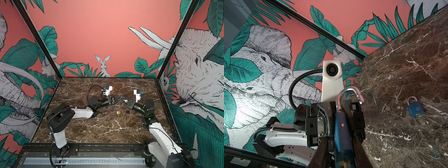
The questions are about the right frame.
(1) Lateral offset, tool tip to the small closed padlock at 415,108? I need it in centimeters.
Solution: The horizontal offset in the image from the tool tip to the small closed padlock at 415,108 is 23.5 cm right.
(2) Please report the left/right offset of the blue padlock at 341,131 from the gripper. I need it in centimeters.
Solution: The left/right displacement of the blue padlock at 341,131 relative to the tool tip is 0.3 cm right.
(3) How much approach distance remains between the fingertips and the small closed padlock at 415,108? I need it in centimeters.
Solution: The forward offset of the small closed padlock at 415,108 from the gripper's fingertips along the tool axis is 16.2 cm.
